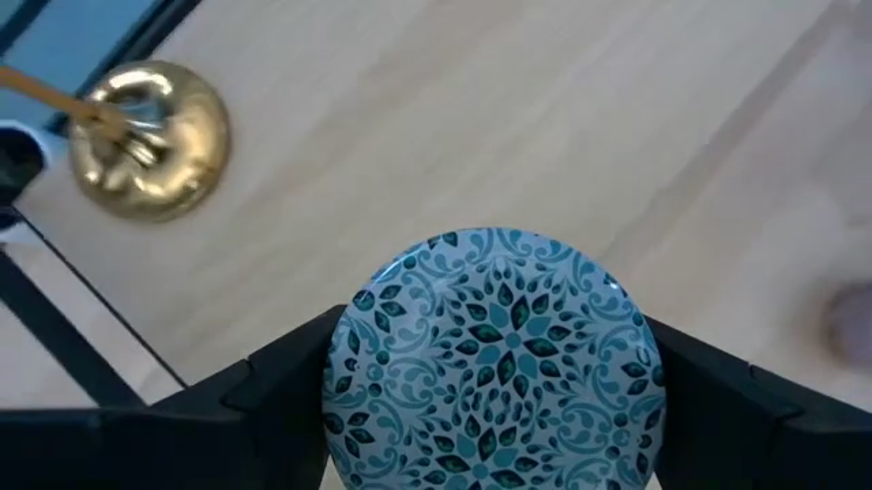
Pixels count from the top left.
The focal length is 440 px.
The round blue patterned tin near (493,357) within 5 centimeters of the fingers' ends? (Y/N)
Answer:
Y
